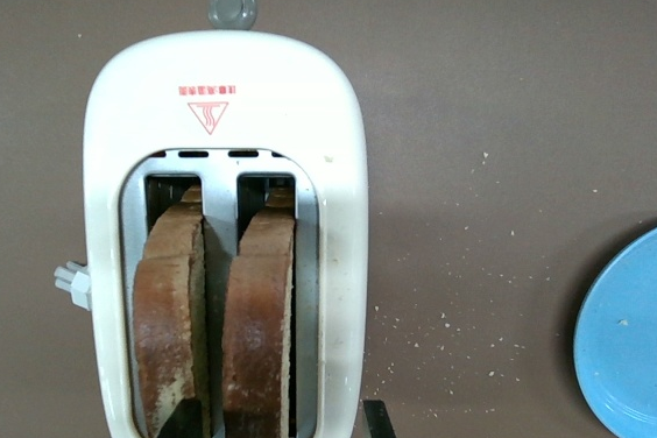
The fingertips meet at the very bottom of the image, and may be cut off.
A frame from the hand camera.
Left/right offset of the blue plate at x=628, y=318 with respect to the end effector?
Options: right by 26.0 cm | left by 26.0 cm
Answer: right by 26.0 cm
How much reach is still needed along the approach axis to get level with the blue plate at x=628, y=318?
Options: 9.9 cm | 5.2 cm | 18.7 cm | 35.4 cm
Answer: 18.7 cm
